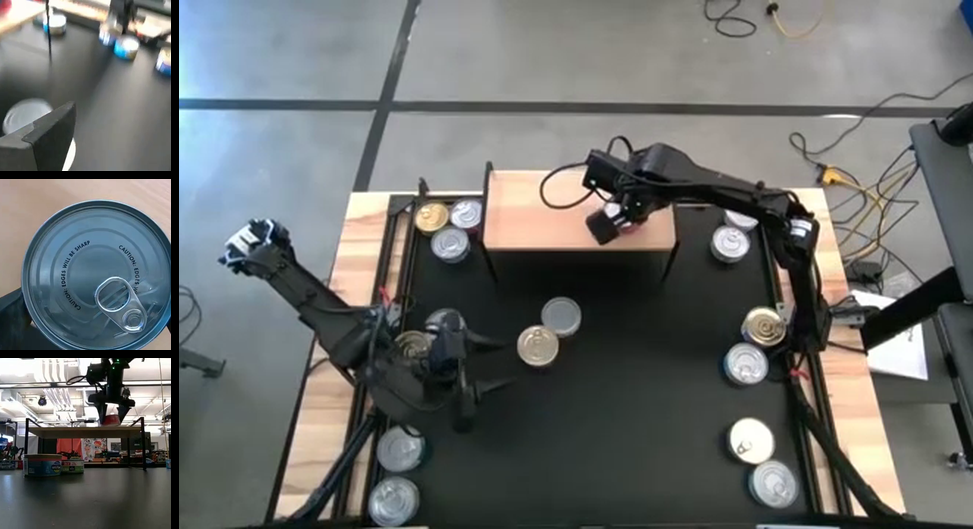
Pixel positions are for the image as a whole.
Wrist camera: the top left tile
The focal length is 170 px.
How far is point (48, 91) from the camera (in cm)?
42.3
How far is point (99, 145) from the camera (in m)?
0.341
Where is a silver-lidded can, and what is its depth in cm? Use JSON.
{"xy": [26, 116], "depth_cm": 32.3}
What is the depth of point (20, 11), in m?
0.394
